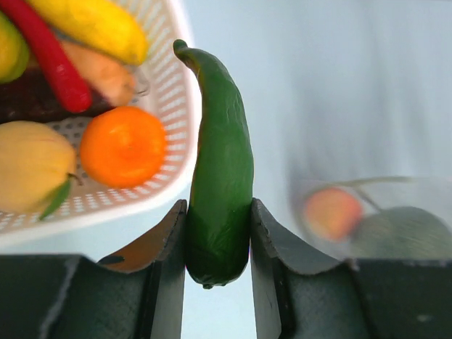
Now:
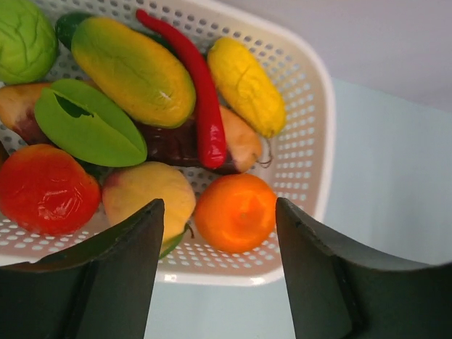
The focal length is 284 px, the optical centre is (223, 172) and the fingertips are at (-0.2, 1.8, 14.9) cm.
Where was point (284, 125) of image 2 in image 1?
[148, 45]
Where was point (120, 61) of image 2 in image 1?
out of view
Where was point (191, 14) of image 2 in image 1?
out of view
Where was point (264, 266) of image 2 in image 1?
[161, 187]
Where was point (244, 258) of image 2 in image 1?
[145, 187]
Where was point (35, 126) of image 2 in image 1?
out of view
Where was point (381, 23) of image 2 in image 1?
out of view
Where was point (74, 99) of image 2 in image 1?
out of view
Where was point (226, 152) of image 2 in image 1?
[89, 91]
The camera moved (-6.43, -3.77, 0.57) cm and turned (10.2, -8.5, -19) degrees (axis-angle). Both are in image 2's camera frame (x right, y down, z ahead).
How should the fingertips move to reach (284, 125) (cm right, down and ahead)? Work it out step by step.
Same point in image 1: (148, 45)
Lens distortion: small
Without the rotation = (148, 45) rotated by (-10.2, 8.5, 19) degrees = (228, 93)
Shift in x = 228 - 284 = -56 px
Pixels from centre = 228 - 223 = 5 px
Depth = (focal length * move right - pixels from centre * move ahead) / shift = (284 * (-6.43) - 5 * 0.57) / (-56) = (-1826.12 - 2.85) / (-56) = -1828.97 / (-56) = 32.7 cm
Right of the camera = (x - centre x) * depth / focal length = (284 - 223) * 32.7 / 284 = 7.0 cm
Down from the camera = (y - centre y) * depth / focal length = (125 - 172) * 32.7 / 284 = -5.4 cm
Offset = (right, down, depth) - fingertips = (7.0, -5.4, 32.7) - (-0.2, 1.8, 14.9) = (7.2, -7.2, 17.8) cm
Between the fingers? no
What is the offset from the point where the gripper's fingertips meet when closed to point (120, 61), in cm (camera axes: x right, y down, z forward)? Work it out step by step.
Same point in image 1: out of view, so can't triangulate
Depth ≈ 21.5 cm
Right of the camera = (x - centre x) * depth / focal length = (120 - 223) * 21.5 / 284 = -7.8 cm
Down from the camera = (y - centre y) * depth / focal length = (61 - 172) * 21.5 / 284 = -8.4 cm
Offset = (right, down, depth) - fingertips = (-7.8, -8.4, 21.5) - (-0.2, 1.8, 14.9) = (-7.6, -10.2, 6.6) cm
Between the fingers? no
